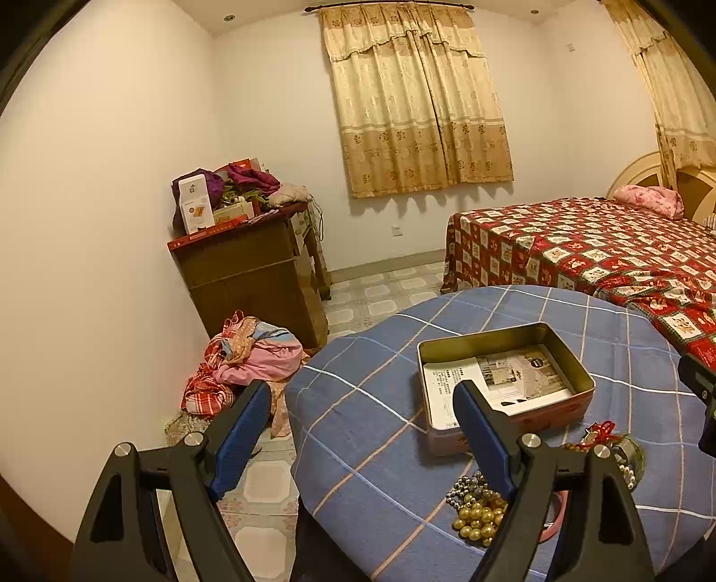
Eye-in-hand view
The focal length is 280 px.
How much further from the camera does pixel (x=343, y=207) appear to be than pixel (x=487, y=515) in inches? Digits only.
82
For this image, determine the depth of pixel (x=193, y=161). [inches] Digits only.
51
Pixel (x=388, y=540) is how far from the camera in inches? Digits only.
7
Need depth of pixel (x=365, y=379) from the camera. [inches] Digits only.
15
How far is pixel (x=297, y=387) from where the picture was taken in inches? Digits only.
17
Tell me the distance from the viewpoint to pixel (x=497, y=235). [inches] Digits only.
40
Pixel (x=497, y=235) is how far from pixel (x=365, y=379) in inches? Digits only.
37
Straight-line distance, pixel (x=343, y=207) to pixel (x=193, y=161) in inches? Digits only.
51
